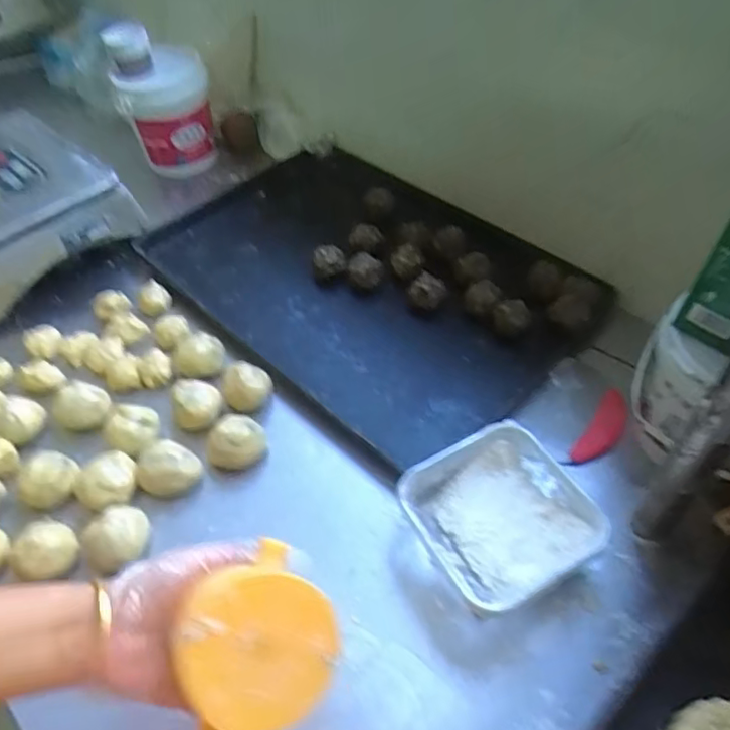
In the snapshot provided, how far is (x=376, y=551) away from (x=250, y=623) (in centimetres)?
25.2

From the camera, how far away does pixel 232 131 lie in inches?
39.83

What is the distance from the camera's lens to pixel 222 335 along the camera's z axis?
73.6 cm

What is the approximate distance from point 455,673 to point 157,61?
38.05 inches

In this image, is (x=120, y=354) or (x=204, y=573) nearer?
(x=204, y=573)

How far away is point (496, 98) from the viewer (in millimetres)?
969

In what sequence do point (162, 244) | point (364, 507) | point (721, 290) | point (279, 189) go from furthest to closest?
1. point (279, 189)
2. point (162, 244)
3. point (364, 507)
4. point (721, 290)

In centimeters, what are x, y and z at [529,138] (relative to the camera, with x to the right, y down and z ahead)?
(29.1, -40.2, 102.2)

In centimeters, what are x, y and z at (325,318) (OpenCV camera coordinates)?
(-5.3, -6.3, 77.3)

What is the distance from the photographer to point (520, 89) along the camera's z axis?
948 mm

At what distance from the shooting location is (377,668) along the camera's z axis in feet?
1.668

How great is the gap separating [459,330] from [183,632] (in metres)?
0.522

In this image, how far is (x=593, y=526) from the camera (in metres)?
0.540

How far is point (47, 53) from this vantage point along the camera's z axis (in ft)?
3.955

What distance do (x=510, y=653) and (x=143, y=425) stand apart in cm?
44.5

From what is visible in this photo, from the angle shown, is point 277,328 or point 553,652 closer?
point 553,652

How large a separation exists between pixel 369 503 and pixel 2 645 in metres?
0.347

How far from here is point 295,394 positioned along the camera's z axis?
68.0 centimetres

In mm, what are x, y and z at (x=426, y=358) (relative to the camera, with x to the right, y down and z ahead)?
(79, -8, 737)

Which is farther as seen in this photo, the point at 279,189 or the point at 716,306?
the point at 279,189

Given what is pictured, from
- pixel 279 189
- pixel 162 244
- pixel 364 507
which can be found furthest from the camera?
pixel 279 189

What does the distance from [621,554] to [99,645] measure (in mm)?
467

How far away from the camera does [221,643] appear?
13.26 inches
